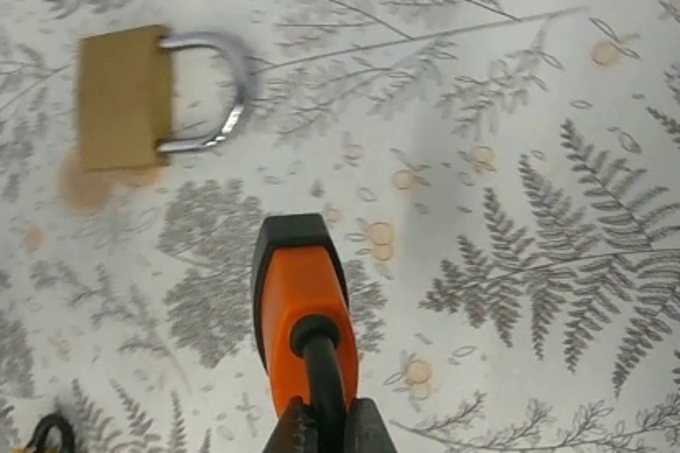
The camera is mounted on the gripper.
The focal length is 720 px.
Verify: width of the small brass padlock seen at [127, 139] > 130 millimetres? Yes or no? No.
Depth of the small brass padlock seen at [127, 139] from the viewer? Around 347 millimetres.
